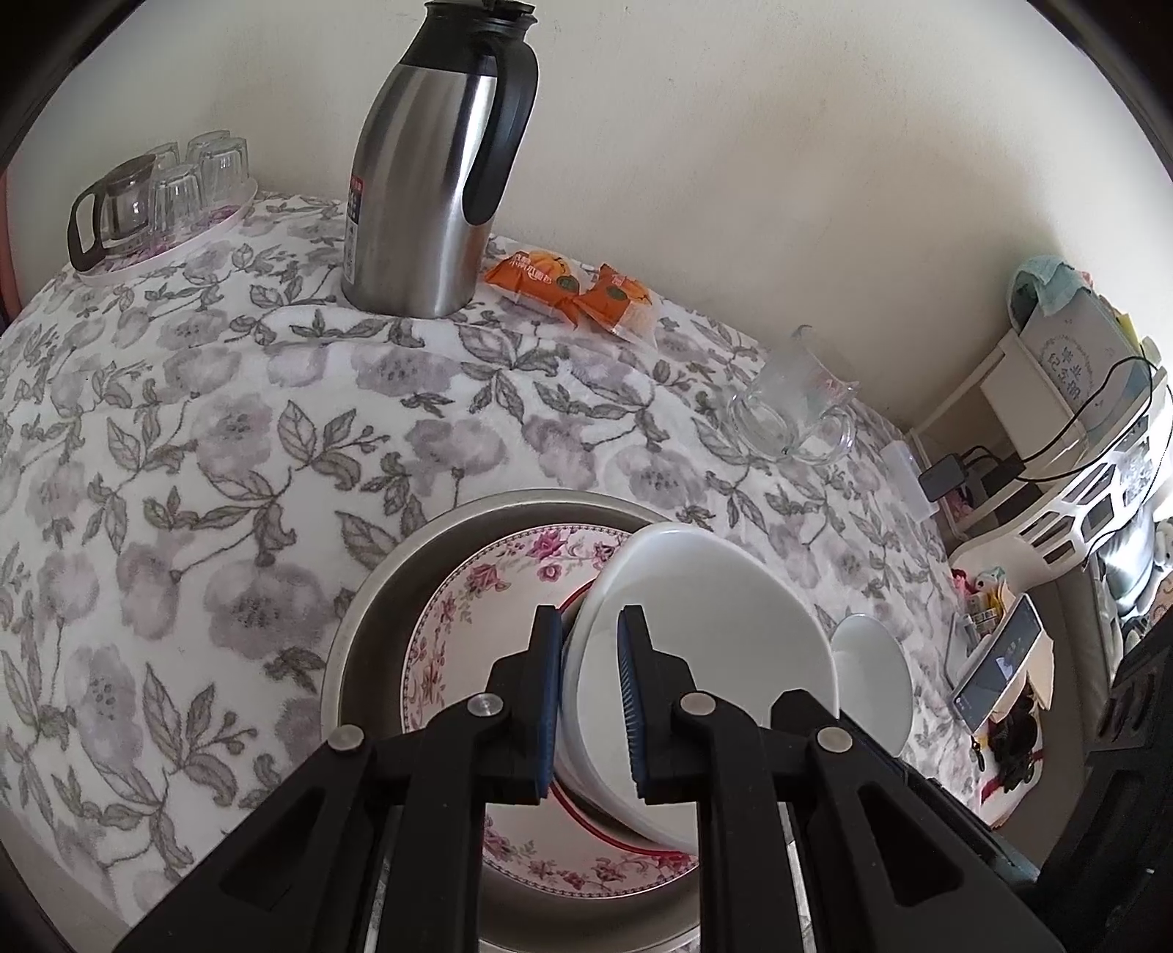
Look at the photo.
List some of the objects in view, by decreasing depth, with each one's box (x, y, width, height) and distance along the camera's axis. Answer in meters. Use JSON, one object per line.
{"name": "orange snack packet", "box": [575, 264, 87, 83], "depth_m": 0.386}
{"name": "orange snack packet", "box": [485, 249, 100, 76], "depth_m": 0.373}
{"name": "clear glass mug", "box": [724, 325, 135, 140], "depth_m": 0.342}
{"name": "floral plate", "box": [401, 524, 293, 373], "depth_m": 0.205}

